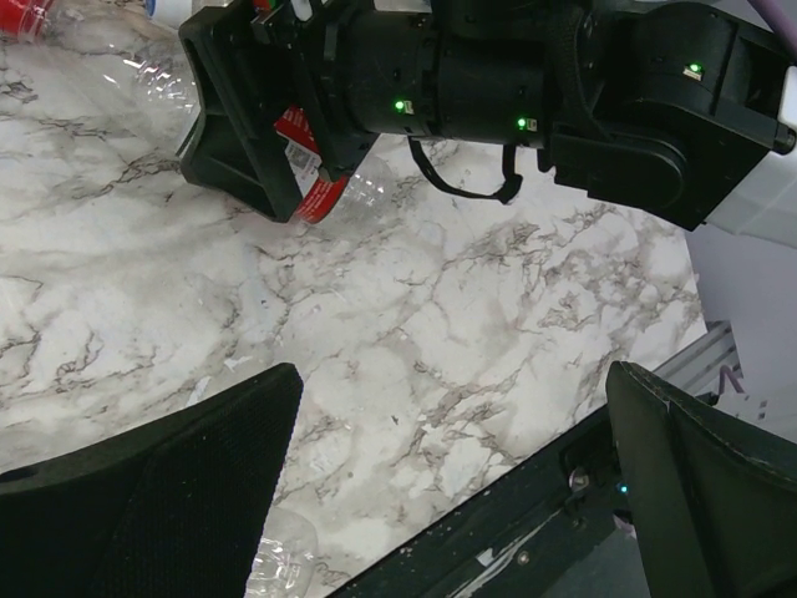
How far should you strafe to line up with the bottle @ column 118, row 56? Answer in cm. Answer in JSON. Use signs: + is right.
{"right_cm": -20.7}
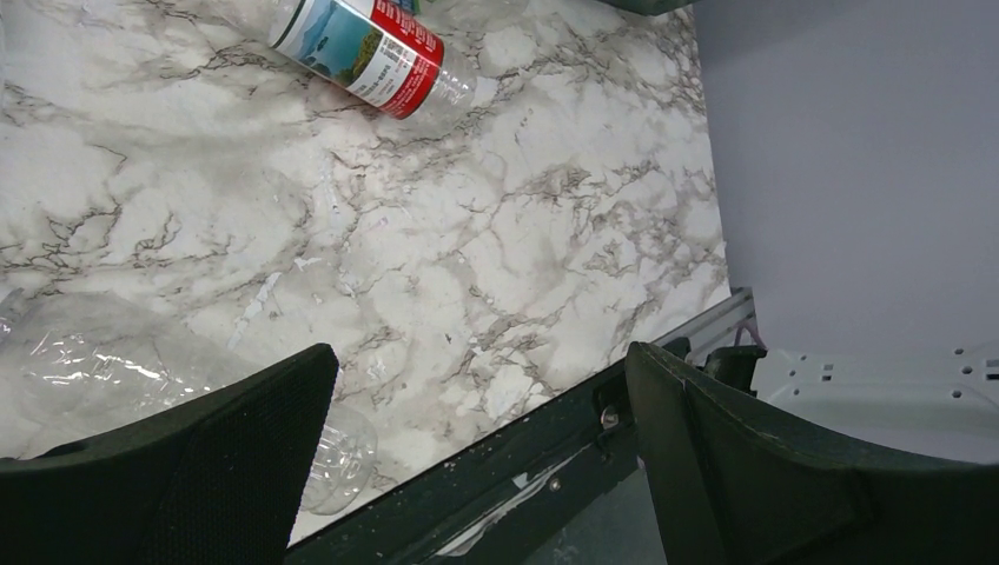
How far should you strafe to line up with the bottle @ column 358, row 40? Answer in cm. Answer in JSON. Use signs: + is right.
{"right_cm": -7.8}
